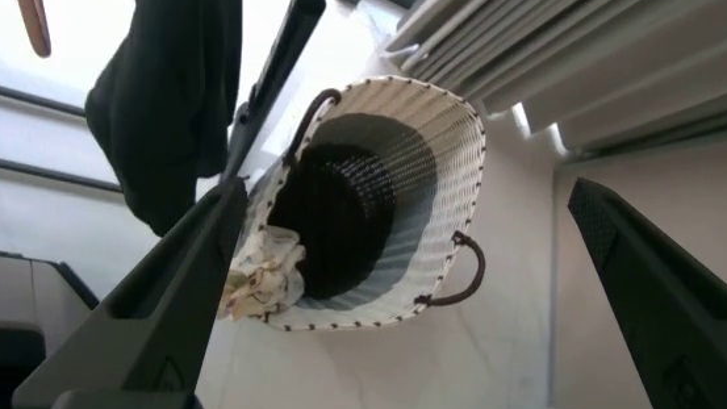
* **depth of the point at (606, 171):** 51 inches
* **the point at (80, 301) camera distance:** 27 inches
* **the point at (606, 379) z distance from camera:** 46 inches
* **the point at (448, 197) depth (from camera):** 33 inches
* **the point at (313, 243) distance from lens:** 41 inches
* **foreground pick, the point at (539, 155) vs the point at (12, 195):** the point at (12, 195)
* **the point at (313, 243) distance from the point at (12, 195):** 24 inches
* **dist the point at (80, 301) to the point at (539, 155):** 52 inches
